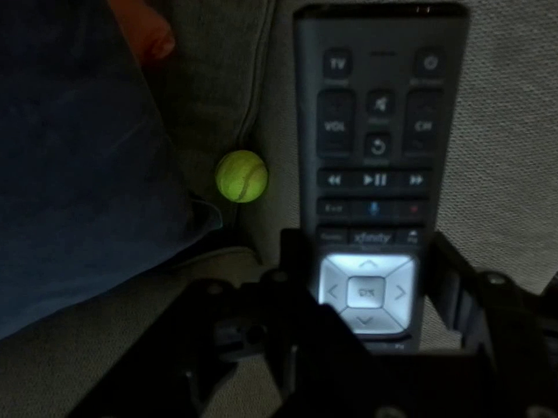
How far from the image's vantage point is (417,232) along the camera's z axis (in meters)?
0.142

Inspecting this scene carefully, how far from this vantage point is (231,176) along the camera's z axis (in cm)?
49.1

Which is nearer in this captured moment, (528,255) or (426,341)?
(528,255)

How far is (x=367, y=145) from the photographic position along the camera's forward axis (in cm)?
12.9

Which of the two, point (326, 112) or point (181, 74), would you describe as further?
point (181, 74)

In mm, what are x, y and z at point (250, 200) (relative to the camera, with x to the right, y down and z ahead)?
(-35, -10, 523)

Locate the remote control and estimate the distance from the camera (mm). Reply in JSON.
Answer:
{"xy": [374, 162], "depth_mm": 131}

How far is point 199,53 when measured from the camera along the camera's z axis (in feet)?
1.436

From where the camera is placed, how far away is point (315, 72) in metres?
0.120

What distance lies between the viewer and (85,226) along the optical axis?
283 millimetres

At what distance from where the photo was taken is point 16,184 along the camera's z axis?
235 mm

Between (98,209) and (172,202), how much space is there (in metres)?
0.071

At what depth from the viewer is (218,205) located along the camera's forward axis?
546 mm

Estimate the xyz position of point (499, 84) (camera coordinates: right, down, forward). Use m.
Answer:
(0.149, -0.084, 0.287)

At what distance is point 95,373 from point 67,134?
249mm

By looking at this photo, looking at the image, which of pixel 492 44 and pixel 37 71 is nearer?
pixel 37 71

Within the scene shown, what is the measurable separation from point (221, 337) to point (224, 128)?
0.404 meters

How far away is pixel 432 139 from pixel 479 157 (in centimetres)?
21.0
